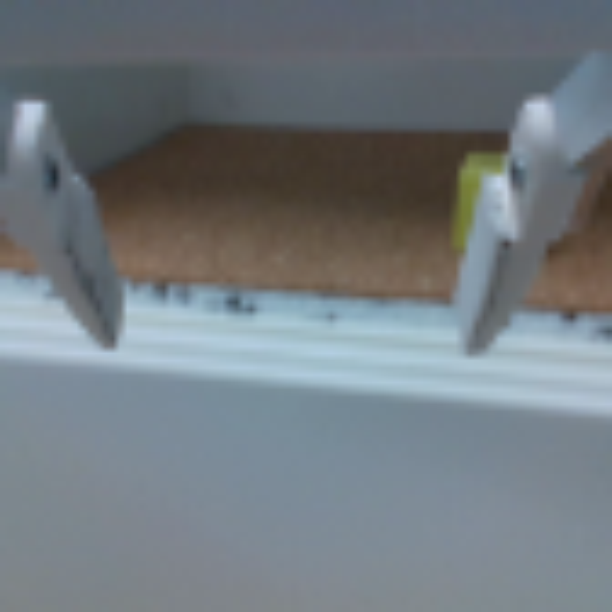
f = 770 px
Is the spot at pixel (477, 557) more than 5.9 in from where the picture was taken? Answer: yes
From this vantage point, how far off is the spot at pixel (185, 550)? In inches, please. Answer: 11.8 in
i need the depth for the spot at pixel (193, 535)
In inches, please. Answer: 11.7 in
What depth would a depth sensor at the camera report for the spot at pixel (105, 367)? In inches, please. Answer: 11.1 in
Check which of the spot at pixel (353, 367) and the spot at pixel (309, 200) is farther from the camera. Answer: the spot at pixel (309, 200)
the depth at the spot at pixel (528, 346)? In inches, please. Answer: 10.9 in
